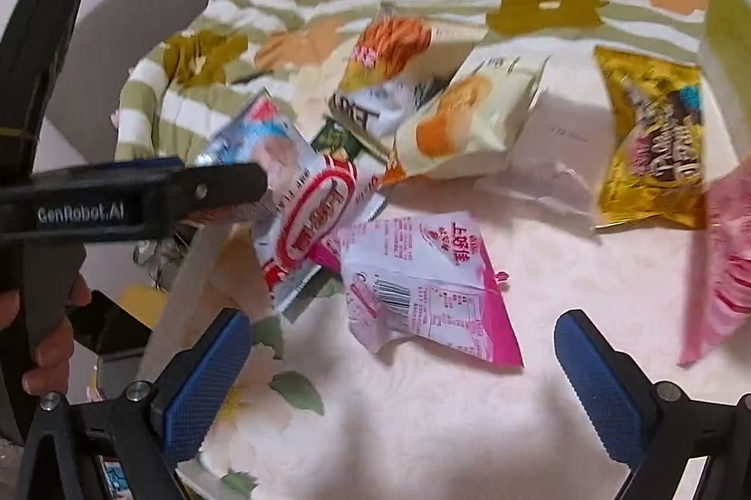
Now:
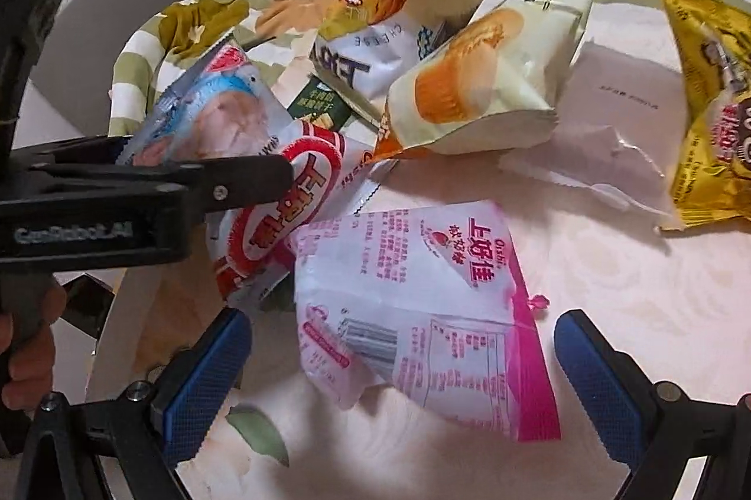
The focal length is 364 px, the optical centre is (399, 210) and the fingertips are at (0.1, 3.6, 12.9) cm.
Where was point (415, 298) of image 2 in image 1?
[419, 270]
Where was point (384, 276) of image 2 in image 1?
[399, 257]
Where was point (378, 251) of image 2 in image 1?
[393, 242]
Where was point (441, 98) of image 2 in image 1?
[434, 141]
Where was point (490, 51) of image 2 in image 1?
[468, 109]
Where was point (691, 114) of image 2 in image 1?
[617, 142]
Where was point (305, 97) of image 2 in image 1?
[324, 135]
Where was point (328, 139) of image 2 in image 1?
[345, 168]
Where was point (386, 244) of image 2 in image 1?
[398, 237]
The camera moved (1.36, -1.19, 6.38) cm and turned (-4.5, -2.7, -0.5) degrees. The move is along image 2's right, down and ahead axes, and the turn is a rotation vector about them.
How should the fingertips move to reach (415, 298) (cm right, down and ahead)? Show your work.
Match in image 1: (419, 270)
Lens distortion: small
Corrected for the turn = (419, 270) rotated by (4.5, 2.7, 0.5) degrees = (436, 241)
Parallax in y = 241 - 298 = -57 px
Pixels from centre = 241 - 210 = 31 px
Depth = (focal length * move down - pixels from centre * move ahead) / parallax = (364 * (-1.19) - 31 * 6.38) / (-57) = (-433.16 - 197.78) / (-57) = -630.94 / (-57) = 11.1 cm
Right of the camera = (x - centre x) * depth / focal length = (415 - 399) * 11.1 / 364 = 0.5 cm
Down from the camera = (y - centre y) * depth / focal length = (298 - 210) * 11.1 / 364 = 2.7 cm
From the fingertips = (right, down, depth) - fingertips = (0.5, 2.7, 11.1) - (0.1, 3.6, 12.9) = (0.4, -0.9, -1.8) cm
Is that point where the fingertips would close? maybe
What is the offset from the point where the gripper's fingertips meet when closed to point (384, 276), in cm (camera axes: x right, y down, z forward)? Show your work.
Match in image 1: (399, 257)
Lens distortion: small
Corrected for the turn = (399, 257) rotated by (4.5, 2.7, 0.5) degrees = (416, 228)
Parallax in y = 228 - 276 = -48 px
Pixels from centre = 228 - 210 = 18 px
Depth = (focal length * move down - pixels from centre * move ahead) / parallax = (364 * (-1.19) - 18 * 6.38) / (-48) = (-433.16 - 114.84) / (-48) = -548 / (-48) = 11.4 cm
Right of the camera = (x - centre x) * depth / focal length = (384 - 399) * 11.4 / 364 = -0.5 cm
Down from the camera = (y - centre y) * depth / focal length = (276 - 210) * 11.4 / 364 = 2.1 cm
From the fingertips = (right, down, depth) - fingertips = (-0.5, 2.1, 11.4) - (0.1, 3.6, 12.9) = (-0.6, -1.5, -1.5) cm
Is that point where the fingertips would close? no
